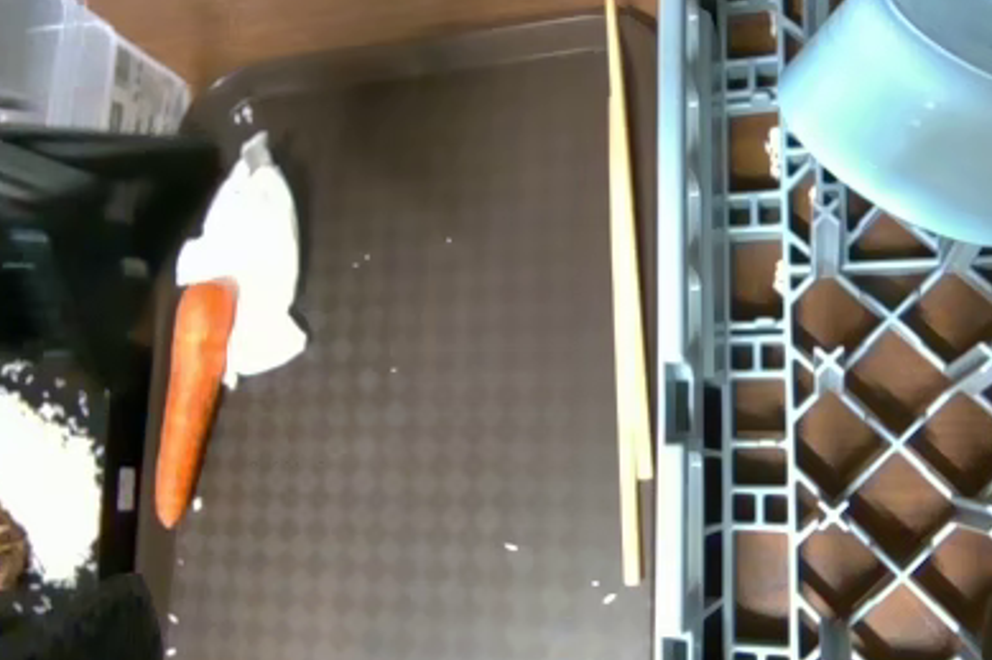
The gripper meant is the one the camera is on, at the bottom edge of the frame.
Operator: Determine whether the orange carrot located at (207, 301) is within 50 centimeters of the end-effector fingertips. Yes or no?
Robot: yes
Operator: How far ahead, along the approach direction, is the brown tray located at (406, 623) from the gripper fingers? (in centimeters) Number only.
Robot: 24.5
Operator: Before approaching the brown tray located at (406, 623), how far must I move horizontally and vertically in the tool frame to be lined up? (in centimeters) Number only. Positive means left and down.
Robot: (+8.1, +23.1)
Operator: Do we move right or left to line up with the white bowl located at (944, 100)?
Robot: right
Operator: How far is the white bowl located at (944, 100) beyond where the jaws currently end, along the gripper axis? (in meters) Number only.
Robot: 0.196
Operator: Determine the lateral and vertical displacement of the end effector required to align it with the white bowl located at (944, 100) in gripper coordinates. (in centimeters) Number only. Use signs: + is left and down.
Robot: (-11.8, -3.1)
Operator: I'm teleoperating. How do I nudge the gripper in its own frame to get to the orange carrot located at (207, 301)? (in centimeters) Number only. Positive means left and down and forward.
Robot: (+19.8, +9.9, +34.6)
